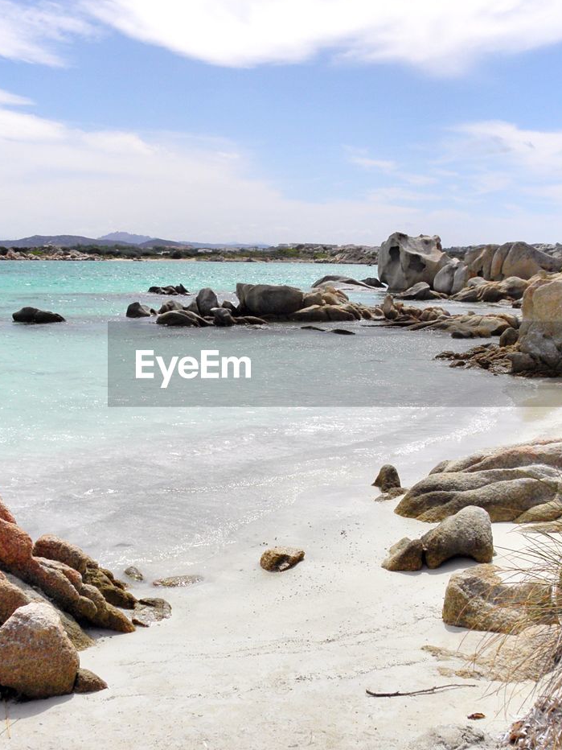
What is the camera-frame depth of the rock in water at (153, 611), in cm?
625.8
